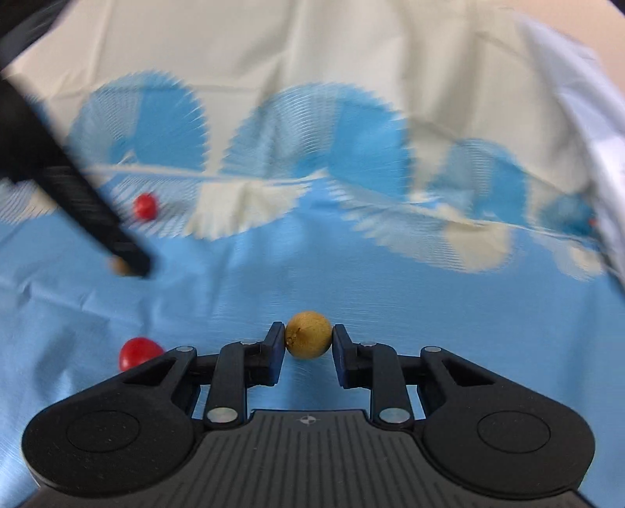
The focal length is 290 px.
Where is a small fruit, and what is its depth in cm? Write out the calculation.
Position in the image: (309, 330)
Endpoints: (308, 311), (308, 358)
Apparent span = 358 - 311 = 47 px
Actual span ≈ 2.2 cm
Depth = focal length × actual span / apparent span = 290 × 2.2 / 47 = 13.6 cm
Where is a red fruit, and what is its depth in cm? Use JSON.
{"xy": [146, 207], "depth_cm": 27.4}
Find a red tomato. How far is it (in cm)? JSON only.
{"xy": [140, 350], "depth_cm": 14.1}
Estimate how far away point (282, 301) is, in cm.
21.0
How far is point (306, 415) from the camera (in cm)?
5.9
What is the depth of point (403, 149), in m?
0.36
